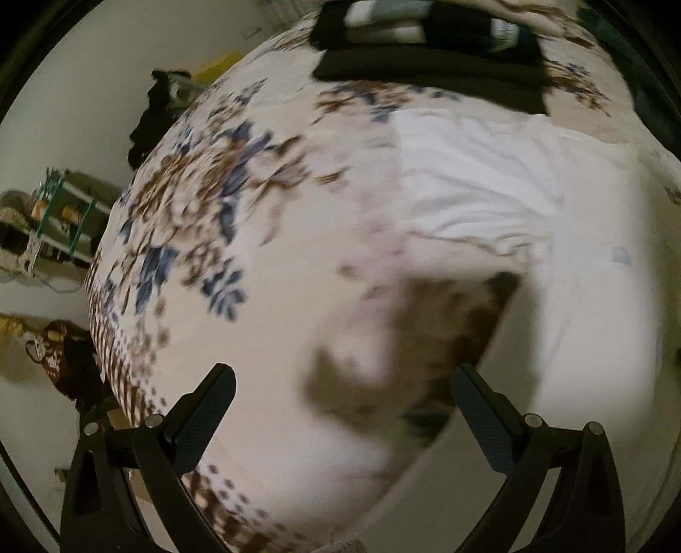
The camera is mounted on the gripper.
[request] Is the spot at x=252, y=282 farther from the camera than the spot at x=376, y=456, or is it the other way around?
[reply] the spot at x=252, y=282
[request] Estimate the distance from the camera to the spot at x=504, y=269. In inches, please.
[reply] 6.4in
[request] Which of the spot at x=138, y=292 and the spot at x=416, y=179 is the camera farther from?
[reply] the spot at x=138, y=292
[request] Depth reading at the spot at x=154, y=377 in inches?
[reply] 8.6in
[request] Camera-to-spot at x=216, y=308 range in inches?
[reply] 8.6in
